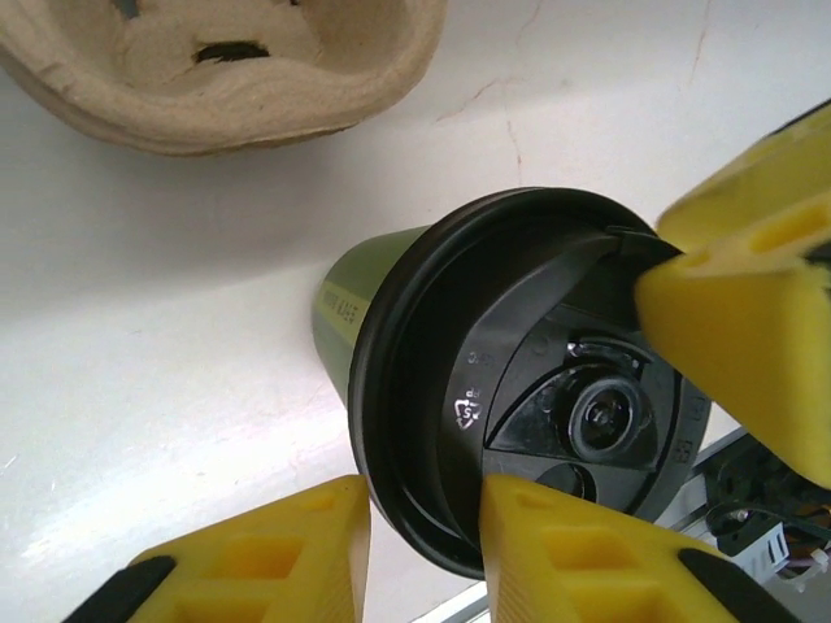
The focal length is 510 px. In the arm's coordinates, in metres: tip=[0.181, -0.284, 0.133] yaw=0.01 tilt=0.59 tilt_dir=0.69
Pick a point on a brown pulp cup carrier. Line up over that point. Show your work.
Brown pulp cup carrier: pixel (165, 77)
Spot straight below the gripper: (424, 500)
Offset right in the image ~ -0.038 m
Offset up in the image ~ 0.097 m
Image right, in the arm's axes = (cos(yaw), sin(yaw)) = (cos(0.01), sin(0.01)) = (1.000, 0.010)
Image up, in the arm's axes = (-sin(yaw), cos(yaw)) = (-0.010, 1.000)
Move = offset right * image right + offset up * image up = -0.038 * (1.000, 0.010) + 0.097 * (-0.010, 1.000) = (-0.039, 0.097) m
Goal = tip + move = (0.181, -0.284) + (-0.039, 0.097) = (0.142, -0.187) m
Length of the move = sqrt((-0.039)**2 + 0.097**2) = 0.105 m
Lined up before moving (within 0.02 m)? 0.105 >= 0.02, so no
